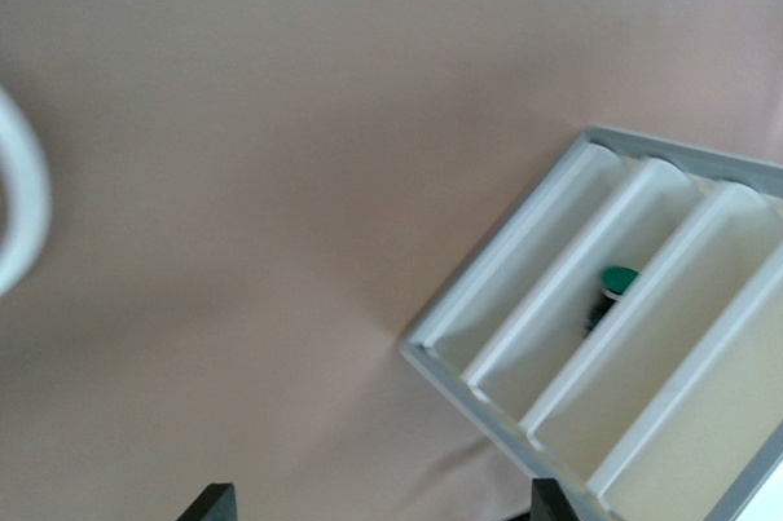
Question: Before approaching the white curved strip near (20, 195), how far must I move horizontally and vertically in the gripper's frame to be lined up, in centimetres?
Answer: Left: 20 centimetres / up: 11 centimetres

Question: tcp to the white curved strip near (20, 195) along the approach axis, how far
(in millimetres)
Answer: Around 109 millimetres

